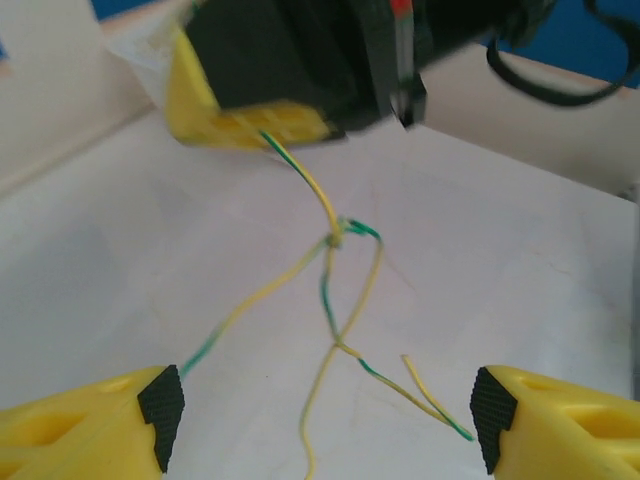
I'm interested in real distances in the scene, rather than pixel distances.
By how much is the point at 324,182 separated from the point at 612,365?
37.9cm

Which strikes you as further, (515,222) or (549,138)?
(549,138)

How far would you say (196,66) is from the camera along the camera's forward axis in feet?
0.43

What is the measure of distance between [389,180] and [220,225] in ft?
0.78

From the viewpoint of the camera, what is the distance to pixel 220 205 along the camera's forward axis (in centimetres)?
49.0

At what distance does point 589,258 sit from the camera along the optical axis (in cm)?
47.9

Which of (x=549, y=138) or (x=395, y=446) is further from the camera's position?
(x=549, y=138)

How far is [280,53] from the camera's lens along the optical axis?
12.3 cm

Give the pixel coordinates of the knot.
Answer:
(337,237)

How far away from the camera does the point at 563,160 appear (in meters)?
0.62

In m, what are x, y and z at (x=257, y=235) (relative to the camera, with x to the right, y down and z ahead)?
(-0.074, -0.005, 0.463)

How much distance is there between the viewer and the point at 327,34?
4.95 inches

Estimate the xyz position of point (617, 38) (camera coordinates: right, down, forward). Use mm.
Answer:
(374, -253, 491)

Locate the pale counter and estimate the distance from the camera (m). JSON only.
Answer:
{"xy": [120, 230], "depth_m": 0.452}

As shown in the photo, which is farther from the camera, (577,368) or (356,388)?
(577,368)

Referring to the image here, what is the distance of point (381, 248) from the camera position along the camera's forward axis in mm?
464

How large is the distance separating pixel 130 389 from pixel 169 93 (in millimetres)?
113

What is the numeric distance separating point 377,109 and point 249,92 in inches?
1.83

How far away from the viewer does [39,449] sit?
0.06 m
